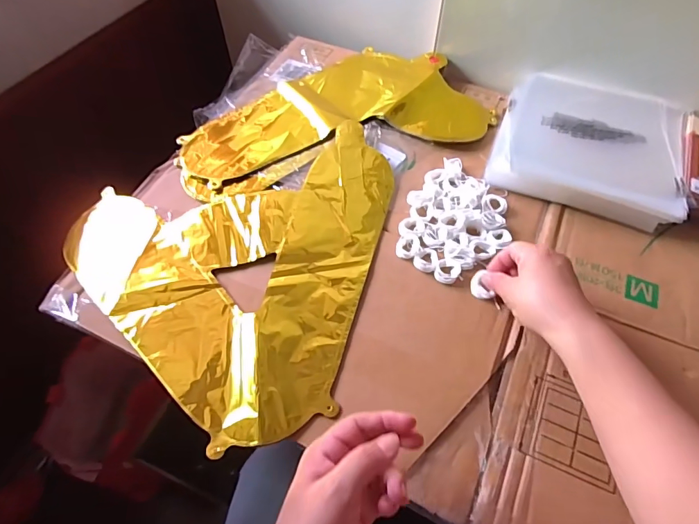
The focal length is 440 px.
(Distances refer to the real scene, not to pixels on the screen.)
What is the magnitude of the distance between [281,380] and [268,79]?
0.484 meters

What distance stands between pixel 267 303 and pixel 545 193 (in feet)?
1.188

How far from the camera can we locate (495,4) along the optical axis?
61.1cm

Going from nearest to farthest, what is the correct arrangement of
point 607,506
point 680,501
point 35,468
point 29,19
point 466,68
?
point 680,501 < point 607,506 < point 466,68 < point 29,19 < point 35,468

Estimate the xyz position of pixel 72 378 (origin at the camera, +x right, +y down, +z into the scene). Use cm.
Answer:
(-55.4, 23.2, 87.8)

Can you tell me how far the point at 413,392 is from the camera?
1.371ft

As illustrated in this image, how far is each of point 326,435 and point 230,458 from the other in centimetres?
73.0

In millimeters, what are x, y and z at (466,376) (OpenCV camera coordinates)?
(113, 110, 425)

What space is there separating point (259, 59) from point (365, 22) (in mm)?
205

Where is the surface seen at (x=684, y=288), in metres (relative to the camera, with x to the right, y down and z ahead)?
(0.364, 0.029, 0.478)

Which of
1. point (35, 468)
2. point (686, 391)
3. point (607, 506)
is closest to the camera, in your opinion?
point (607, 506)

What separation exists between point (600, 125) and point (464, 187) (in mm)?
216

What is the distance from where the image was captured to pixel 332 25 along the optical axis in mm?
777

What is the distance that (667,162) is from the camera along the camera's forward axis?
1.805 feet

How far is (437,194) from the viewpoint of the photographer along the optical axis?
542mm

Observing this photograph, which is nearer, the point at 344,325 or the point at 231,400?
the point at 231,400

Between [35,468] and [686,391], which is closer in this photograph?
[686,391]

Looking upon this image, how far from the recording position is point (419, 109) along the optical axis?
628mm

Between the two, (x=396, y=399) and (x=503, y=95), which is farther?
(x=503, y=95)

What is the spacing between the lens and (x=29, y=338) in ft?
3.190

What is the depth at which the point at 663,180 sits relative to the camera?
532 mm

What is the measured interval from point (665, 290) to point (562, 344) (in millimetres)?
207

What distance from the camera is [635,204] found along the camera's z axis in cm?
51.8
